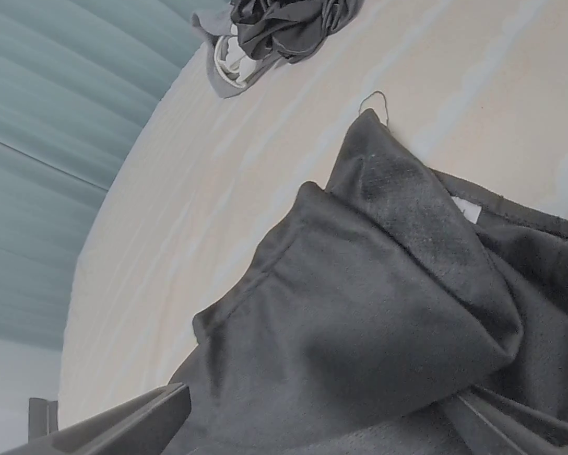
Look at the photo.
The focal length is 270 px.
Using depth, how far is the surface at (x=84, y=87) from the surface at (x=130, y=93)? 0.245 metres.
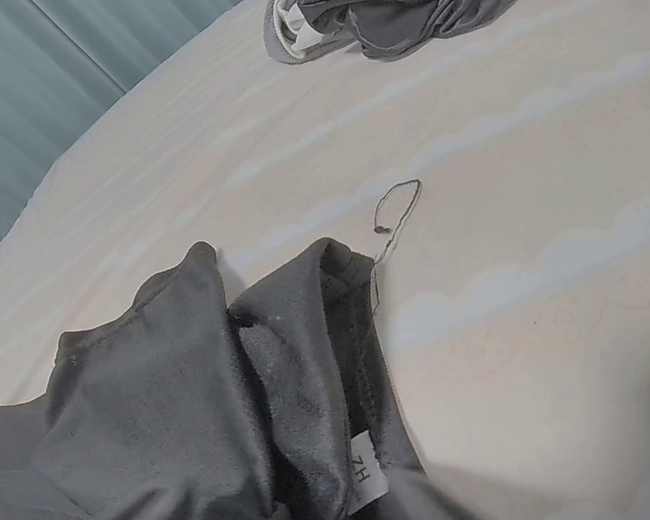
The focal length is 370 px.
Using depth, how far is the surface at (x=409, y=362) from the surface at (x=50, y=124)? 2.017 metres.
